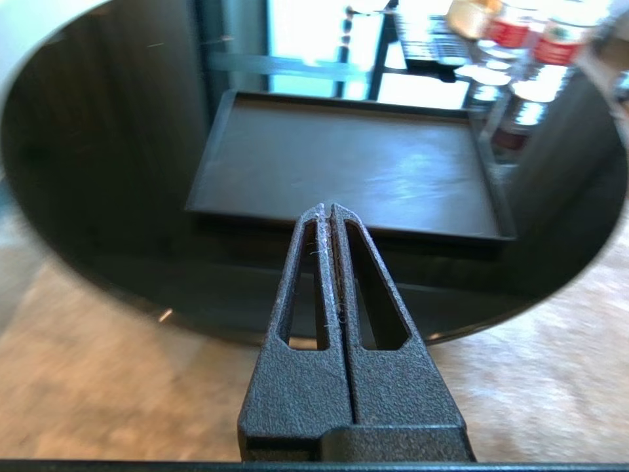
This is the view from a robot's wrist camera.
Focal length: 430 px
what is distance of the point at (272, 207) to the camera
[mm] Reply in plain English.
Answer:
From where the picture was taken, the point at (272, 207) is about 483 mm away.
Based on this photo, what's the distance between the point at (183, 250) and the point at (211, 278) in mm? Reply in plain English.
Answer:
The 3D distance between the point at (183, 250) and the point at (211, 278) comes to 49 mm.
Report the depth difference of the point at (481, 123) with respect to the point at (183, 250). [mm] Reply in plain English.
Answer:
The difference in camera distance, the point at (481, 123) minus the point at (183, 250), is 194 mm.
From the camera, how far is the point at (172, 64) in mm? Reply in plain English.
Answer:
From where the picture was taken, the point at (172, 64) is about 672 mm away.
